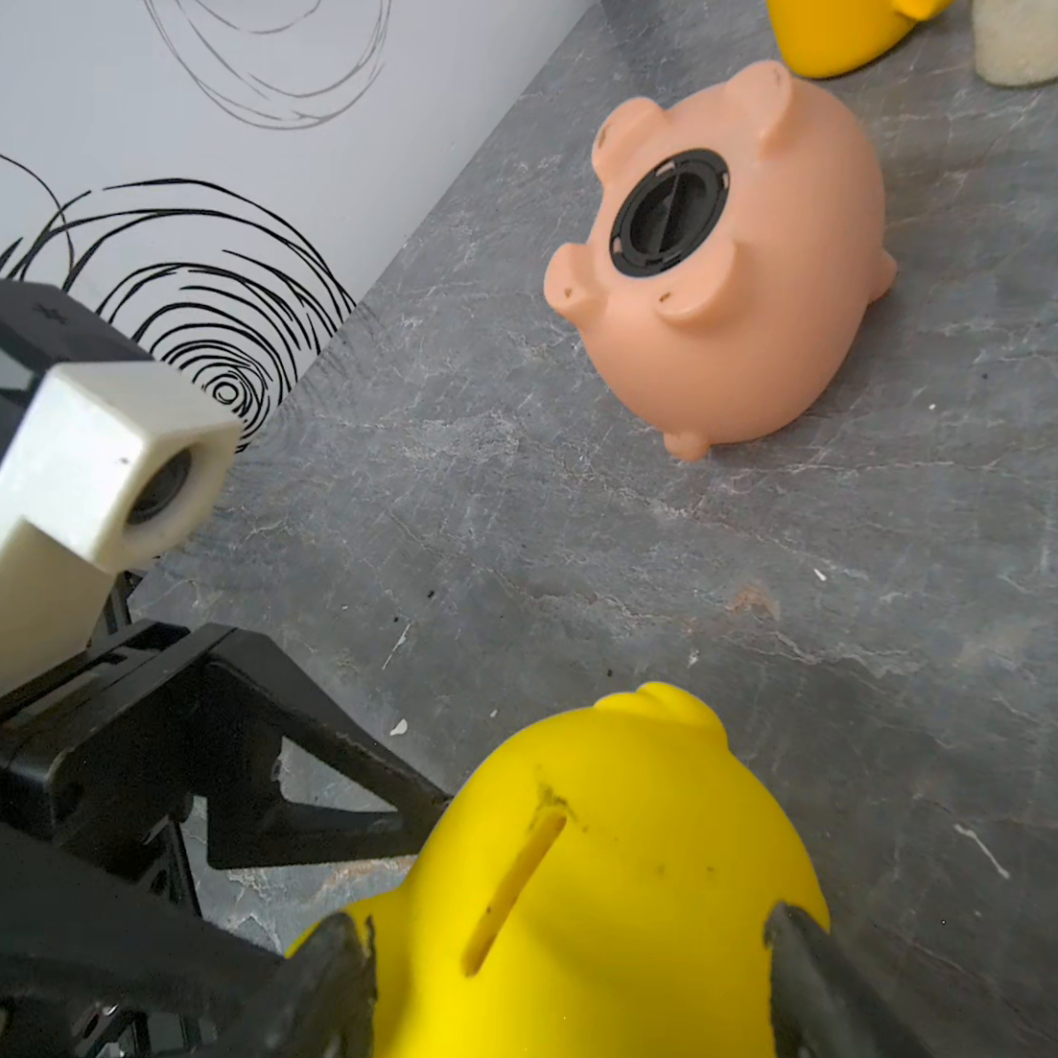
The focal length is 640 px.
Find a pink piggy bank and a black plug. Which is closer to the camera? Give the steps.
Pink piggy bank: at (740, 257), depth ≈ 18.4 cm
Black plug: at (668, 211), depth ≈ 21.4 cm
Depths: 18.4 < 21.4
Closer to the camera: pink piggy bank
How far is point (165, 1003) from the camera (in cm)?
10.7
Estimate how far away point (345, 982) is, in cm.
8.4
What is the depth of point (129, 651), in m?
0.168
